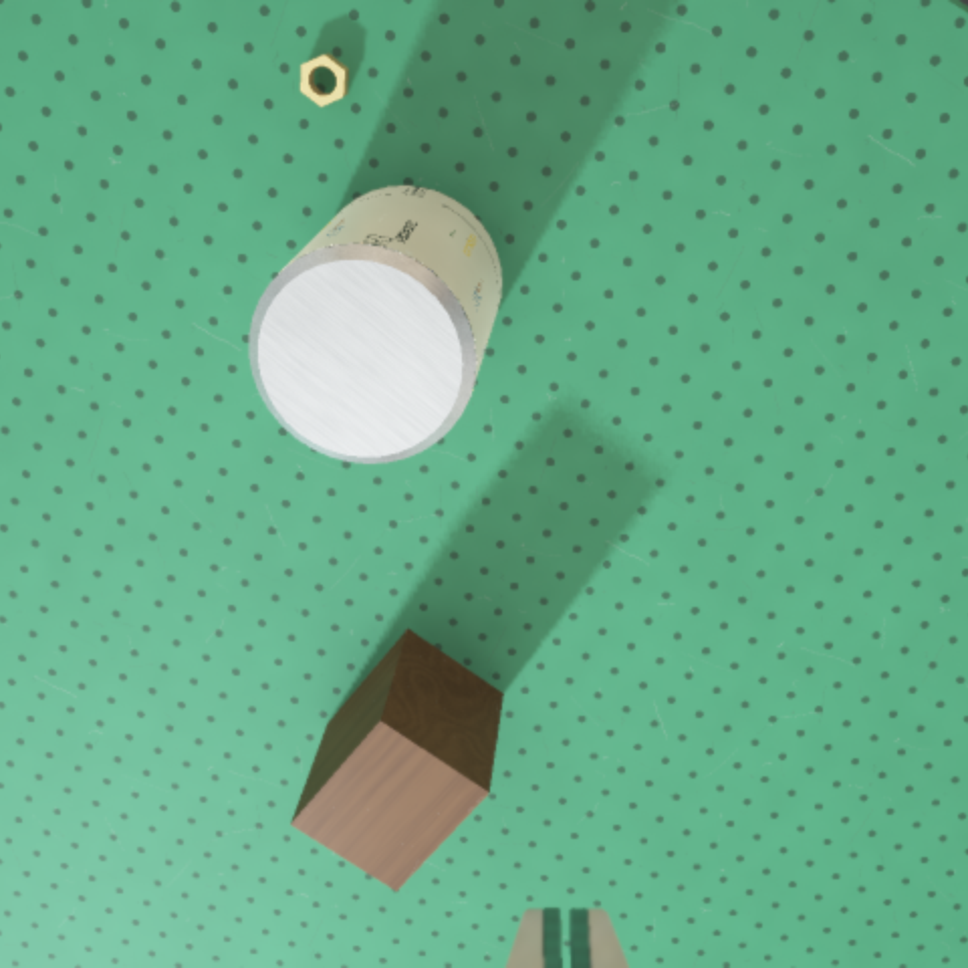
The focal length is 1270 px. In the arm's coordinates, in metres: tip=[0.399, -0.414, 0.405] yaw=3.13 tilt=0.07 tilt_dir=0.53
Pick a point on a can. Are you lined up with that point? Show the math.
Can: pixel (378, 325)
Where the gripper would land: (599, 225)
Gap right in the picture ≈ -0.069 m
Gap up in the picture ≈ -0.010 m
Picture right, in the arm's axes = (cos(yaw), sin(yaw)) = (cos(3.13), sin(3.13)) = (-1.000, 0.012)
Picture up, in the arm's axes = (-sin(yaw), cos(yaw)) = (-0.012, -1.000)
Move = gap right × picture right + gap up × picture up = -0.069 × (-1.000, 0.012) + (-0.010) × (-0.012, -1.000) = (0.069, 0.009) m
Target = tip + move = (0.399, -0.414) + (0.069, 0.009) = (0.468, -0.405) m
Length of the move = √(0.069² + 0.009²) = 0.070 m
Lined up (within 0.02 m)? 0.070 ≥ 0.02, so no
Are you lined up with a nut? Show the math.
Nut: pixel (313, 89)
Where the gripper would land: (599, 225)
Gap right in the picture ≈ -0.109 m
Gap up in the picture ≈ 0.050 m
Picture right, in the arm's axes = (cos(yaw), sin(yaw)) = (cos(3.13), sin(3.13)) = (-1.000, 0.012)
Picture up, in the arm's axes = (-sin(yaw), cos(yaw)) = (-0.012, -1.000)
Move = gap right × picture right + gap up × picture up = -0.109 × (-1.000, 0.012) + 0.050 × (-0.012, -1.000) = (0.108, -0.051) m
Target = tip + move = (0.399, -0.414) + (0.108, -0.051) = (0.507, -0.465) m
Length of the move = √(0.108² + (-0.051)²) = 0.119 m
Lined up (within 0.02 m)? 0.119 ≥ 0.02, so no
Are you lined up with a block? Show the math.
Block: pixel (402, 761)
Where the gripper would land: (599, 225)
Gap right in the picture ≈ -0.074 m
Gap up in the picture ≈ -0.202 m
Picture right, in the arm's axes = (cos(yaw), sin(yaw)) = (cos(3.13), sin(3.13)) = (-1.000, 0.012)
Picture up, in the arm's axes = (-sin(yaw), cos(yaw)) = (-0.012, -1.000)
Move = gap right × picture right + gap up × picture up = -0.074 × (-1.000, 0.012) + (-0.202) × (-0.012, -1.000) = (0.076, 0.201) m
Target = tip + move = (0.399, -0.414) + (0.076, 0.201) = (0.475, -0.213) m
Length of the move = √(0.076² + 0.201²) = 0.215 m
Lined up (within 0.02 m)? 0.215 ≥ 0.02, so no
